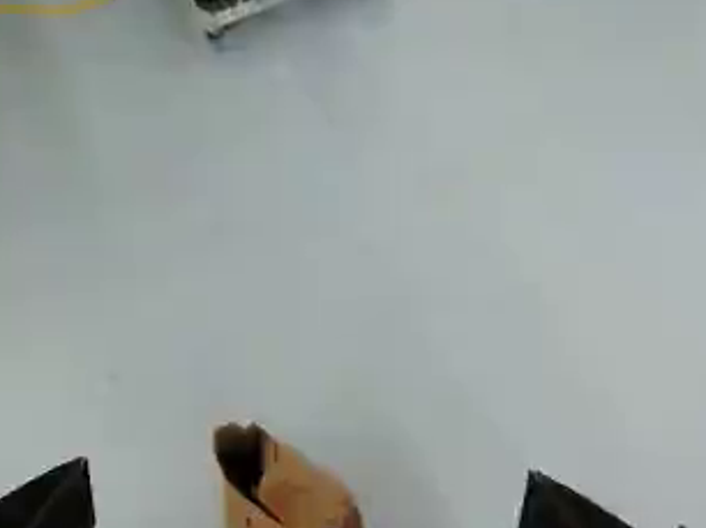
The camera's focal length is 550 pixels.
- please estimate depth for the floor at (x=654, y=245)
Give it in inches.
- 42.9 in.
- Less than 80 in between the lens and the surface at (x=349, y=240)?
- Yes.
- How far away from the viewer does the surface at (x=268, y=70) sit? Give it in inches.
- 49.2 in.
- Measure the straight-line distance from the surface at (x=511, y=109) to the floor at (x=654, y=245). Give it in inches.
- 15.4 in.
